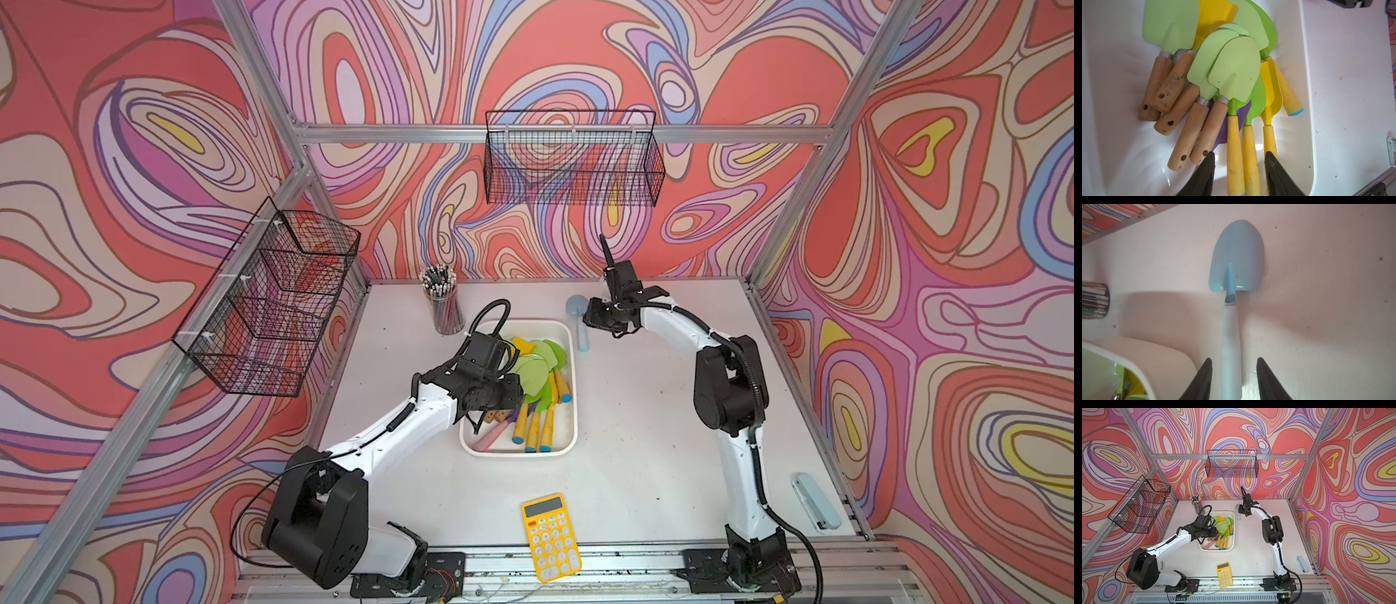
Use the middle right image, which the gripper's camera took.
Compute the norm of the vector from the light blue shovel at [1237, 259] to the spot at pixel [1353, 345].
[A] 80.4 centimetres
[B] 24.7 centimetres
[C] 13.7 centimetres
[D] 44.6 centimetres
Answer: [C] 13.7 centimetres
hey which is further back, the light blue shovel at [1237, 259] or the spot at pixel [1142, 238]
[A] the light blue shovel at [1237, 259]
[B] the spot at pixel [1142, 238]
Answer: [B] the spot at pixel [1142, 238]
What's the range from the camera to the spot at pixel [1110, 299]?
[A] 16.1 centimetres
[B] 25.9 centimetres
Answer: [B] 25.9 centimetres
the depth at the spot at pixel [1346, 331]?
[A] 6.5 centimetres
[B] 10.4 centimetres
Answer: [B] 10.4 centimetres
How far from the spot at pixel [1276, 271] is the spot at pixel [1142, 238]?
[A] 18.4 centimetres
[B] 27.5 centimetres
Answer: [B] 27.5 centimetres
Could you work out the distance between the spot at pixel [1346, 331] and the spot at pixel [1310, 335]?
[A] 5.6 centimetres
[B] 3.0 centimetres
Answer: [B] 3.0 centimetres
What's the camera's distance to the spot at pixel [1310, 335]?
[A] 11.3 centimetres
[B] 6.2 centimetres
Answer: [A] 11.3 centimetres
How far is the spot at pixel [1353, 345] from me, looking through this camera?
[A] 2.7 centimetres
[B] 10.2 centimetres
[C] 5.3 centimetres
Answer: [B] 10.2 centimetres
